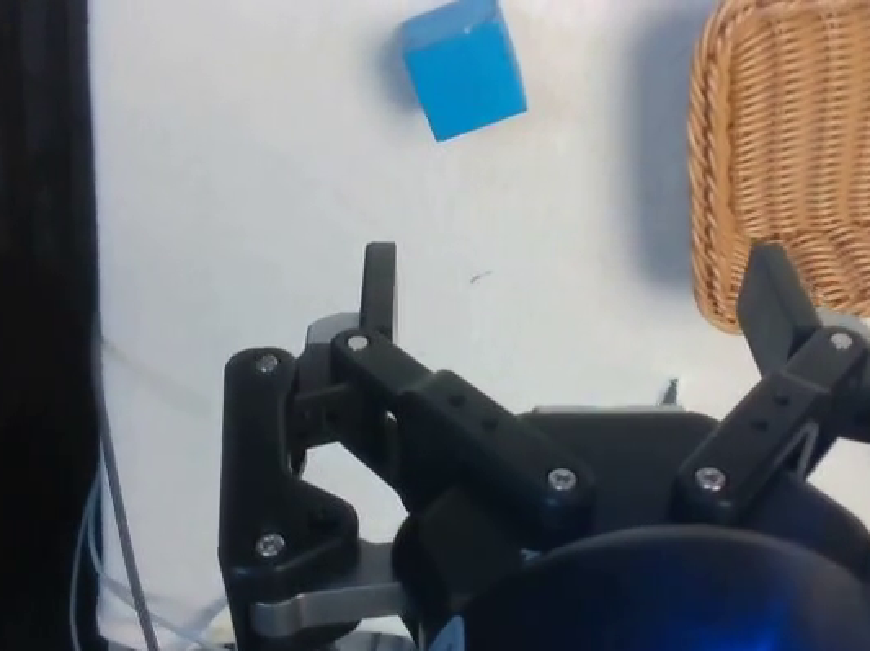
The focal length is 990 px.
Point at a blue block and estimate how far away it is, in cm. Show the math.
Position in the image: (459, 56)
Edge pixels: (412, 82), (512, 49)
Apparent size = √((512 - 412)² + (82 - 49)²) = 105 px
Real size ≈ 5.1 cm
Depth = focal length × real size / apparent size = 990 × 5.1 / 105 = 48.1 cm
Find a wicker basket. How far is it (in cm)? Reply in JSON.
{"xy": [830, 124], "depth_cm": 54.2}
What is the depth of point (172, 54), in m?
0.532
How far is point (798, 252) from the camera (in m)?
0.581
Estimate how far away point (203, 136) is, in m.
0.560
